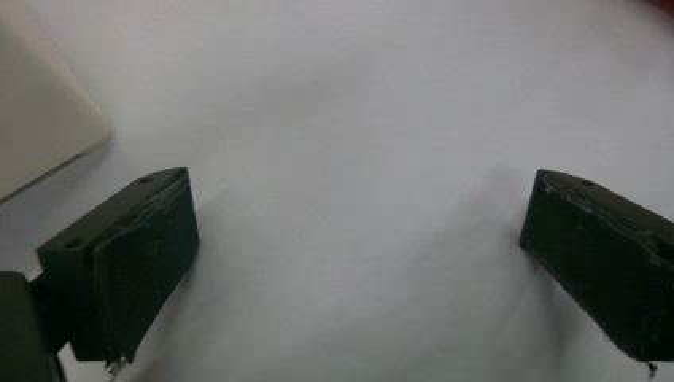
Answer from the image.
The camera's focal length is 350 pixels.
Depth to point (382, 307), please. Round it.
Estimated at 4in.

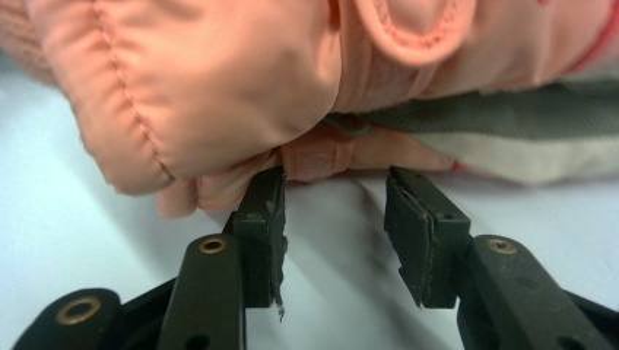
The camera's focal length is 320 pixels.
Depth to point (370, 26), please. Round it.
Estimated at 3in.

